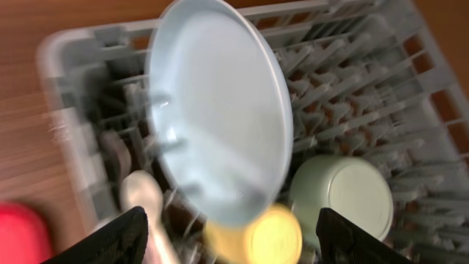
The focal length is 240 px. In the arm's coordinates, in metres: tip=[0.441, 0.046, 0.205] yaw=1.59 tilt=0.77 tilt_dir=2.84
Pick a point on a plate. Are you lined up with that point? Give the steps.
Plate: at (220, 110)
Where the gripper would land if lowered vertically: (181, 208)
Gap right in the image: about 0.014 m
Gap up in the image: about 0.080 m
Image right, in the arm's axes = (cos(yaw), sin(yaw)) = (cos(1.59), sin(1.59)) = (-0.019, 1.000)
Image up, in the arm's axes = (-sin(yaw), cos(yaw)) = (-1.000, -0.019)
Move = gap right * image right + gap up * image up = 0.014 * (-0.019, 1.000) + 0.080 * (-1.000, -0.019) = (-0.080, 0.012) m
New position = tip + move = (0.441, 0.046) + (-0.080, 0.012) = (0.361, 0.058) m
Length of the move = sqrt((-0.080)^2 + 0.012^2) = 0.081 m
Lined up (within 0.02 m)? 0.081 >= 0.02, so no
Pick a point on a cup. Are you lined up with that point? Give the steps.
Cup: at (275, 235)
Where the gripper would land if lowered vertically: (181, 208)
Gap right in the image: about 0.068 m
Gap up in the image: about -0.018 m
Image right, in the arm's axes = (cos(yaw), sin(yaw)) = (cos(1.59), sin(1.59)) = (-0.019, 1.000)
Image up, in the arm's axes = (-sin(yaw), cos(yaw)) = (-1.000, -0.019)
Move = gap right * image right + gap up * image up = 0.068 * (-0.019, 1.000) + (-0.018) * (-1.000, -0.019) = (0.017, 0.068) m
New position = tip + move = (0.441, 0.046) + (0.017, 0.068) = (0.458, 0.114) m
Length of the move = sqrt(0.017^2 + 0.068^2) = 0.070 m
Lined up (within 0.02 m)? 0.070 >= 0.02, so no
